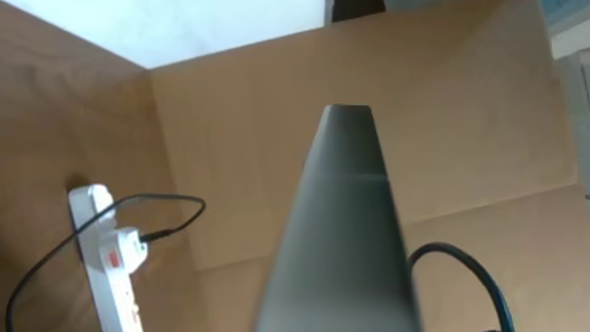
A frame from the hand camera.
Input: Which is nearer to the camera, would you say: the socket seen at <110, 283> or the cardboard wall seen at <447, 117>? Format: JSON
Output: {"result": "socket"}
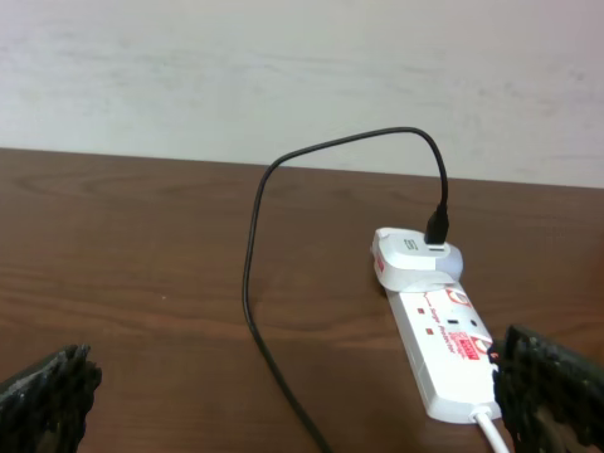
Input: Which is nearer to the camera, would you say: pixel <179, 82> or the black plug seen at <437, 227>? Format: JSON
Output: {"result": "black plug seen at <437, 227>"}
